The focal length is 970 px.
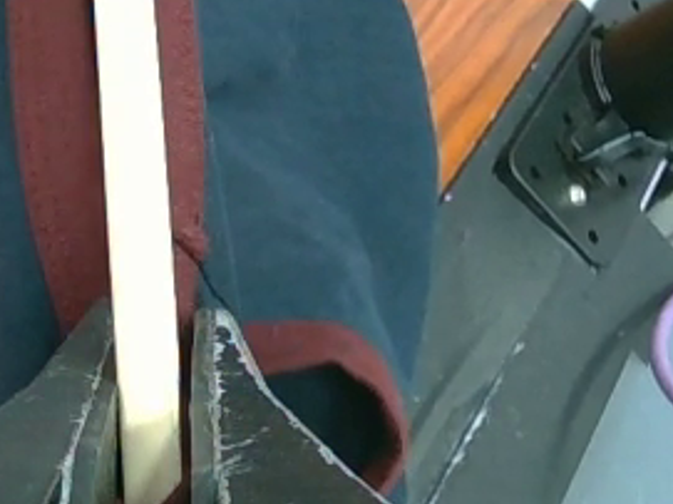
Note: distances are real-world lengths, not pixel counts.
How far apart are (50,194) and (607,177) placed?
372mm

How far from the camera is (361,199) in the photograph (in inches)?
13.49

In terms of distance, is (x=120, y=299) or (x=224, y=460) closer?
(x=224, y=460)

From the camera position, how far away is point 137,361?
112 millimetres

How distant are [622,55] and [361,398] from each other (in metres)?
0.27

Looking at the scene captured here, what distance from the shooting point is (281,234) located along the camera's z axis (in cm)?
29.2

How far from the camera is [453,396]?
39.0cm

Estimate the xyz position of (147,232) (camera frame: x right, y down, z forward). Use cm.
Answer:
(-2.3, -0.2, 11.5)

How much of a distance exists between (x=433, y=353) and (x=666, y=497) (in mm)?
130

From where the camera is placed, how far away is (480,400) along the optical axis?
15.62 inches

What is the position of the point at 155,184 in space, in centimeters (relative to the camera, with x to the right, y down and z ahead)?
(-2.2, -0.8, 11.5)

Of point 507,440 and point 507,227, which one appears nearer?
point 507,440

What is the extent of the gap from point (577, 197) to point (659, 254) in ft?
0.19

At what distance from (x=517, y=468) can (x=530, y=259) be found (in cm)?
9.0

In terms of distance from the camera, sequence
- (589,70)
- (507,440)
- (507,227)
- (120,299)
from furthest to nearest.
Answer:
(589,70), (507,227), (507,440), (120,299)

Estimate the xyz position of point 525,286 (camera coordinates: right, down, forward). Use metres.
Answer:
(0.079, 0.014, 0.428)

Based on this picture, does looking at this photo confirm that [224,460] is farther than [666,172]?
No

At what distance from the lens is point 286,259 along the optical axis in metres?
0.29

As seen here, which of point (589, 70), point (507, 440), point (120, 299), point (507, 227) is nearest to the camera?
point (120, 299)

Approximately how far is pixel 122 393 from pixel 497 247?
0.33 meters

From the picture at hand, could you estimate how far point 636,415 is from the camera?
0.44m

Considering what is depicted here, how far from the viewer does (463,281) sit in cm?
41.0

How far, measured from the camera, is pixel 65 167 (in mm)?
132
